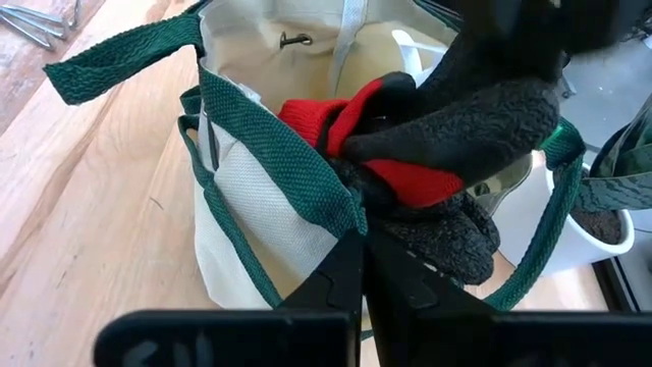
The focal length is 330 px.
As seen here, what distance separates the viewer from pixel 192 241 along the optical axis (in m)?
0.224

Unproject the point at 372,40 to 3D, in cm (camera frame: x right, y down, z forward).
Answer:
(2.3, -7.4, 16.6)

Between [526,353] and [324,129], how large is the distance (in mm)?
96

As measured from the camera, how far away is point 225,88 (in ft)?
0.370

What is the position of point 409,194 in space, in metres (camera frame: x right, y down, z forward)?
(0.027, 0.002, 0.108)

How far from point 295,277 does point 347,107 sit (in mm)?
64

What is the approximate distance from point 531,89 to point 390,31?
0.095 metres

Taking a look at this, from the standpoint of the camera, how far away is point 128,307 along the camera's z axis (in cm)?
19.3

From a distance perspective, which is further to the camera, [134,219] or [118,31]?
[118,31]

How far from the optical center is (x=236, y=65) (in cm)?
14.8

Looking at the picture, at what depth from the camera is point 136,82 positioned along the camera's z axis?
0.268m

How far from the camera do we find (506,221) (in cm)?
31.1

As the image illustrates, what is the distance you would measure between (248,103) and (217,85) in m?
0.015

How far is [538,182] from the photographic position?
0.937ft

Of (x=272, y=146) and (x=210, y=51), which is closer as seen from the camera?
(x=272, y=146)

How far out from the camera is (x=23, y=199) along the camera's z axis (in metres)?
0.201

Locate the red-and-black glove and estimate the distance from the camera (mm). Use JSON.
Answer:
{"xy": [428, 163], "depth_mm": 101}

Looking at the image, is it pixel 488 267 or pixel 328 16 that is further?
pixel 328 16
